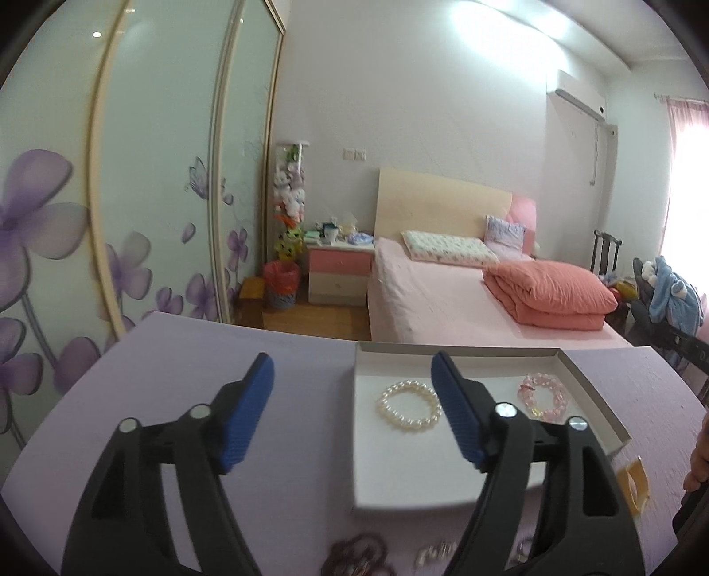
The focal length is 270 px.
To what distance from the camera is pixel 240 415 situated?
0.246 feet

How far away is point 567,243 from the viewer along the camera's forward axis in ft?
7.19

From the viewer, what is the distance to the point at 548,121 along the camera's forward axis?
1717 millimetres

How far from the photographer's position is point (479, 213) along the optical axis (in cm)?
202.9

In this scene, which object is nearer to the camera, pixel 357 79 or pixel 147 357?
pixel 147 357

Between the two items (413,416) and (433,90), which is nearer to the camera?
(413,416)

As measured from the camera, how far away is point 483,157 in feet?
6.28

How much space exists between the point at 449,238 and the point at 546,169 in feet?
4.31

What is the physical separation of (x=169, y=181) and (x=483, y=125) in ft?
7.45

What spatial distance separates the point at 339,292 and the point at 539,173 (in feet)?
7.01

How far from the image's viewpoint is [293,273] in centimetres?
183.0

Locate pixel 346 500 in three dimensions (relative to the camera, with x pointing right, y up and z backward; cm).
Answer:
(-0.6, -16.9, -17.0)

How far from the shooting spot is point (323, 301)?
78.73 inches

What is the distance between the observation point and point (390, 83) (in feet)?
5.54

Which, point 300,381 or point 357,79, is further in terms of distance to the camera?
point 357,79

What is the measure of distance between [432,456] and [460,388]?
0.594 ft

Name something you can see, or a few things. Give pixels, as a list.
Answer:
- white tray [594,408]
- pearl bracelet [409,410]

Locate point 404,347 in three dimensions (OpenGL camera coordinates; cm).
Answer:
(6.4, -7.1, -32.9)
